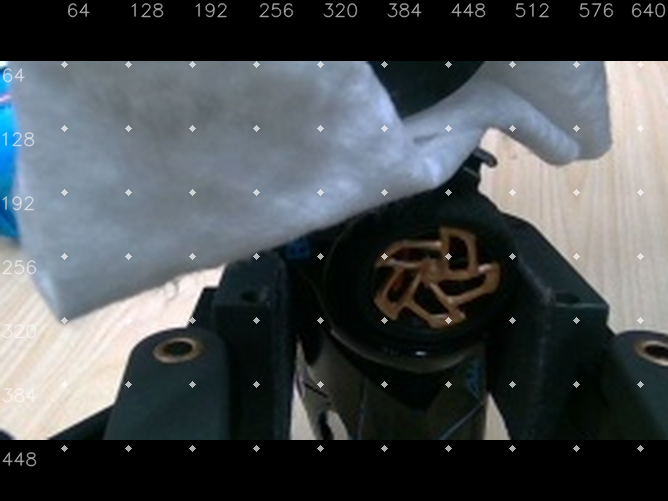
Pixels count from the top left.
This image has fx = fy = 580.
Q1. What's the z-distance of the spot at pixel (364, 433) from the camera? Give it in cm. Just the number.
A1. 9.0

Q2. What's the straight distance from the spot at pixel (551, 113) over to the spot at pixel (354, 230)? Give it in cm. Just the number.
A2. 3.0

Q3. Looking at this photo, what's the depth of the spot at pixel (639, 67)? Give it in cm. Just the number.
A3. 34.9

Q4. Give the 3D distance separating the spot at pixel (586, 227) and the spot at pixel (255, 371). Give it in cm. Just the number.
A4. 22.1

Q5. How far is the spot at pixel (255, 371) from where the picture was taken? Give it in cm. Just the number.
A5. 7.5

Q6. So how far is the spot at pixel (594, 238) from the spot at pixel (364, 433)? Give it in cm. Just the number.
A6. 19.7

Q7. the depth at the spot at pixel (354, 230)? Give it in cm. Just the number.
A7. 7.7

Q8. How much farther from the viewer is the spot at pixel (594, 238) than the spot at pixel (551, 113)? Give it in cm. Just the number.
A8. 17.6

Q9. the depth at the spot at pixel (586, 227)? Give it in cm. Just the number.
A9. 25.7

